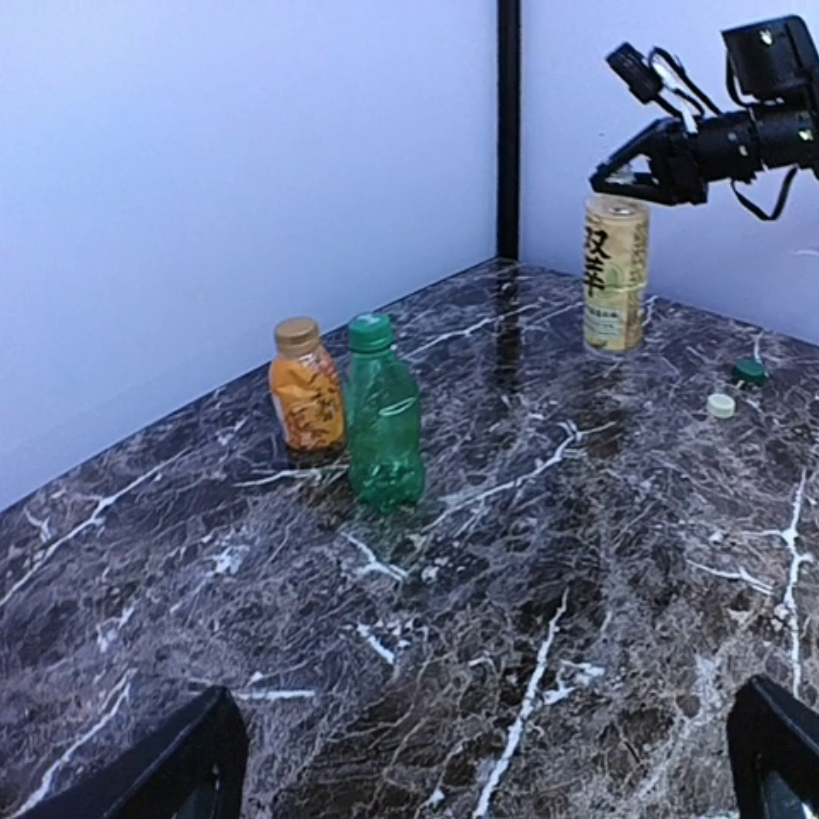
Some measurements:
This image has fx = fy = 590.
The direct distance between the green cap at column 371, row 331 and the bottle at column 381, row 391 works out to 43 millimetres.
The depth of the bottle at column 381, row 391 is 407 millimetres.
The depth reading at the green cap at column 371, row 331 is 390 millimetres.
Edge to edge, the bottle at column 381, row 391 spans 52 millimetres.
